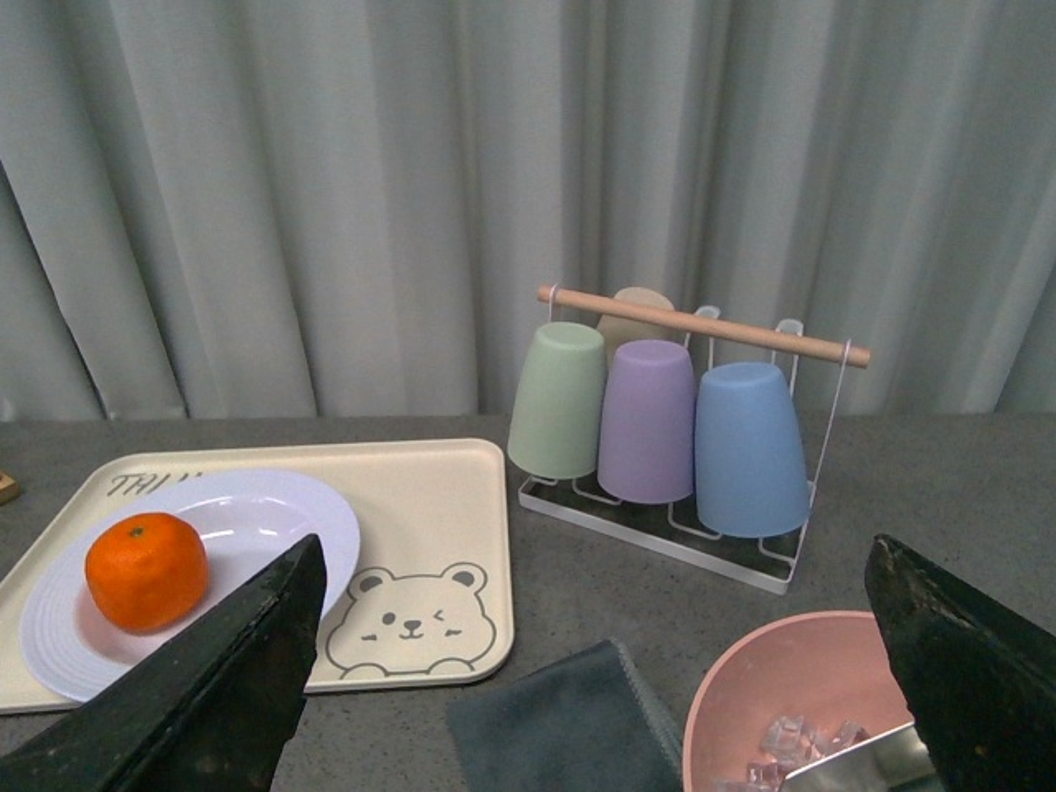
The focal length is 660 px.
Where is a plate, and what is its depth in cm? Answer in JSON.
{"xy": [289, 520], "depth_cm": 54.1}
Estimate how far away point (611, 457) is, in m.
0.489
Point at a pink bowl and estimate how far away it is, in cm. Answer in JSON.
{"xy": [809, 702], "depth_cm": 35.8}
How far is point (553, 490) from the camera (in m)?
0.585
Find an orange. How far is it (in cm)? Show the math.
Position in the image: (146, 571)
Opposite edges: (122, 519), (174, 623)
Apparent span = sqrt((174 - 122)^2 + (623 - 519)^2) = 116 px
Actual span: about 8.0 cm
Depth = focal length * actual span / apparent span = 660 * 8.0 / 116 = 45.5 cm
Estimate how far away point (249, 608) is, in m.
0.080
